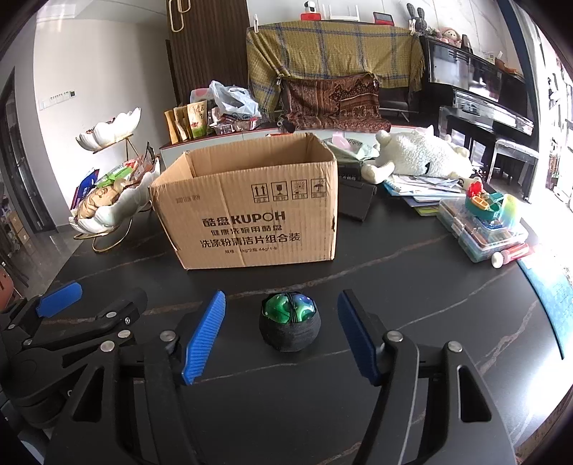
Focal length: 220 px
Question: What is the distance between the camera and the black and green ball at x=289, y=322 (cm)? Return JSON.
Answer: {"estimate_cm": 18.6}

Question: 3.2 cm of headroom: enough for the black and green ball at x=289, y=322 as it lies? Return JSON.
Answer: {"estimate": false}

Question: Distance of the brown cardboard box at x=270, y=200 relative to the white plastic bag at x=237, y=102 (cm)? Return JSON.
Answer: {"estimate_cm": 136.4}

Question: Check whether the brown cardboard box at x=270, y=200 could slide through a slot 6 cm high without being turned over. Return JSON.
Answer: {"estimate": false}

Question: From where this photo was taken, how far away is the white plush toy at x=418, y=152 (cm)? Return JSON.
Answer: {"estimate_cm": 39.0}

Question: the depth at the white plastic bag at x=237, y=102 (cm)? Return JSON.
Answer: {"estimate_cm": 127.9}

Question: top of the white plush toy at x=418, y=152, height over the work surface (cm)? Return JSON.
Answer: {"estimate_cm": 13.1}

